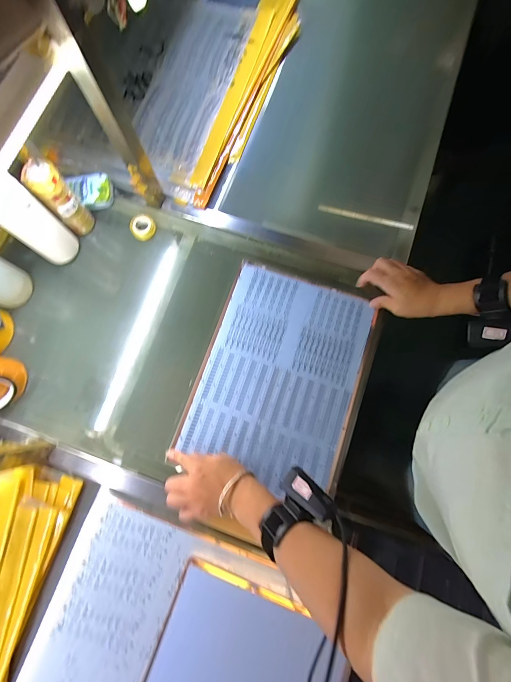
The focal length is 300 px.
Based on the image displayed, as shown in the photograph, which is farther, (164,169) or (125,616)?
(164,169)

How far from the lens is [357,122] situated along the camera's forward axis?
433mm

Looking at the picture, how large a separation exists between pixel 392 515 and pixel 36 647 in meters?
0.69

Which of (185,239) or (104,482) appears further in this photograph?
(185,239)

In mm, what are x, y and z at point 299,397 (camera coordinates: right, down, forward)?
(76, 97, 522)

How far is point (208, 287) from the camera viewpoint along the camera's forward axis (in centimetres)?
58.0

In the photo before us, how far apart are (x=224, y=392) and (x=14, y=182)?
442 millimetres

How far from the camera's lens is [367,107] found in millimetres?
392

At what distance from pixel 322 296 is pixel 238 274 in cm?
16.0

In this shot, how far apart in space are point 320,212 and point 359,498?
676mm

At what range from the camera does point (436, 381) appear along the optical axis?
0.67 meters

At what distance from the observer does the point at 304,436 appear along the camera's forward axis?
1.643ft

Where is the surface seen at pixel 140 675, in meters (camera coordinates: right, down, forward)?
(-0.161, 0.470, 0.426)

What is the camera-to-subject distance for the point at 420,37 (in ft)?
0.85

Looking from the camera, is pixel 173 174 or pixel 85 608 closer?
pixel 85 608

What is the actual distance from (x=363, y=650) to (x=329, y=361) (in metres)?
0.36

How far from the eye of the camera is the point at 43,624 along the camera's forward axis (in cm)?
44.2

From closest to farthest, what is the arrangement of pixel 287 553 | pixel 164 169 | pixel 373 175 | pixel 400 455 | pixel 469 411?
1. pixel 469 411
2. pixel 287 553
3. pixel 373 175
4. pixel 164 169
5. pixel 400 455

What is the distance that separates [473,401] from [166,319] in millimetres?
465

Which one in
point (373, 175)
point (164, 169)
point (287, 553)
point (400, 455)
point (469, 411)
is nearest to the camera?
point (469, 411)

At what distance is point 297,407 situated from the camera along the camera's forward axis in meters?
0.52

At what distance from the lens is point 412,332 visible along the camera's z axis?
2.065ft

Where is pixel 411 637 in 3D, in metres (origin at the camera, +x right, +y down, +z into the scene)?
(0.116, 0.221, 0.226)
